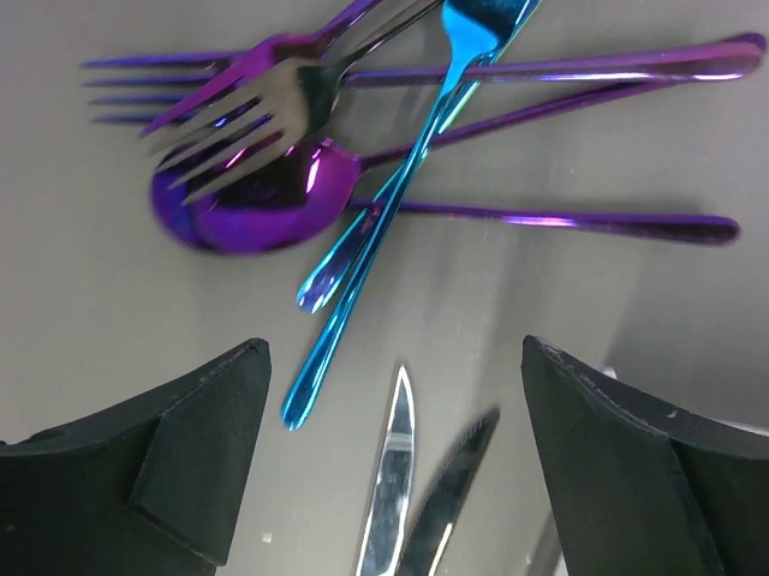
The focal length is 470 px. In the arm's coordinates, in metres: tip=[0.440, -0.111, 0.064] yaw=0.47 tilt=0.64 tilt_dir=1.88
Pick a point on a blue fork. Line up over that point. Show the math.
Blue fork: pixel (482, 27)
Spot straight below the gripper: (383, 312)
Offset right in the image ~ 0.032 m
Offset up in the image ~ 0.100 m
Image right, in the arm's axes = (cos(yaw), sin(yaw)) = (cos(0.47), sin(0.47)) = (0.892, 0.453)
Image up, in the arm's axes = (-sin(yaw), cos(yaw)) = (-0.453, 0.892)
Move = offset right * image right + offset up * image up = 0.032 * (0.892, 0.453) + 0.100 * (-0.453, 0.892) = (-0.017, 0.104) m
Goal = tip + move = (0.440, -0.111) + (-0.017, 0.104) = (0.423, -0.007) m
Distance to move = sqrt((-0.017)**2 + 0.104**2) = 0.105 m
Lined up before the move (within 0.02 m)? 0.105 >= 0.02, so no
